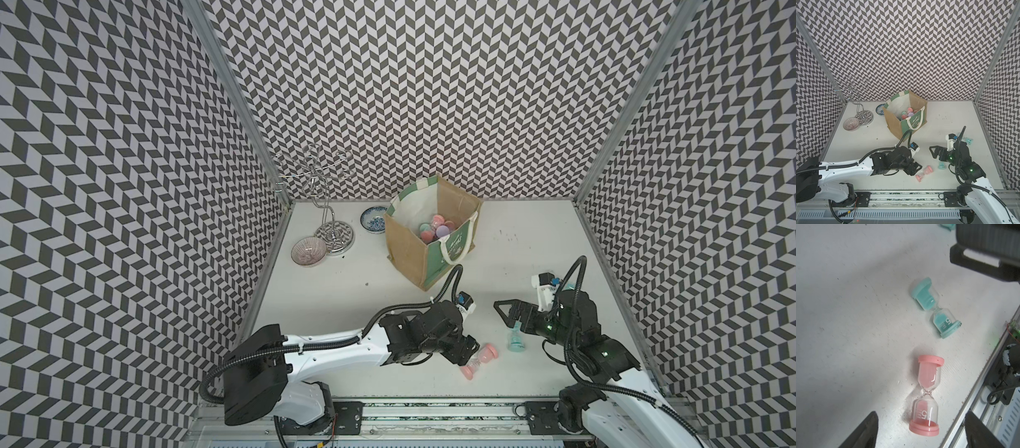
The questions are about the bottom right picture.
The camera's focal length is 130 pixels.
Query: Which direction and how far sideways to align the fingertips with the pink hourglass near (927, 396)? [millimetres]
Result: right by 24 mm
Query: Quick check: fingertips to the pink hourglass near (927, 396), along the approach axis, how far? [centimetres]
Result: 7.8 cm
